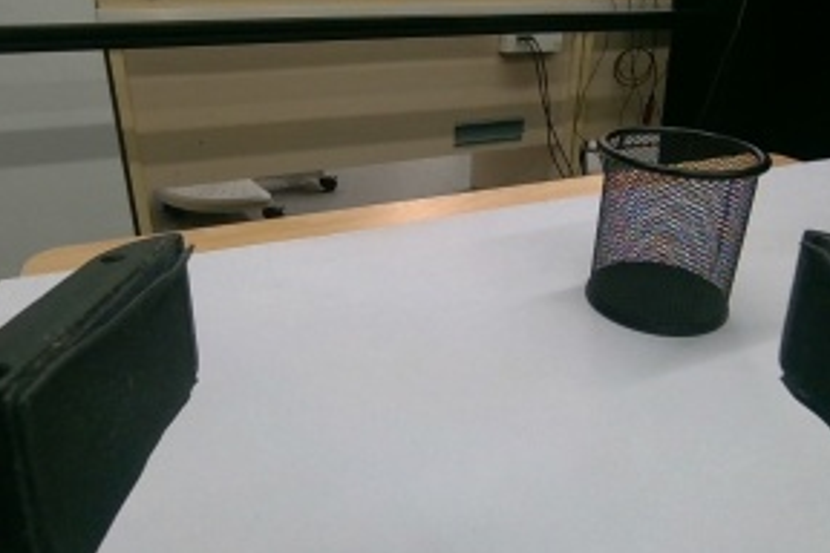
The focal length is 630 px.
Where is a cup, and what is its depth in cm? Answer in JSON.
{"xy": [684, 171], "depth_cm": 31.0}
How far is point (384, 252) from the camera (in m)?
0.444
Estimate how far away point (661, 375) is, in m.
0.315
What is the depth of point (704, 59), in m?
1.481
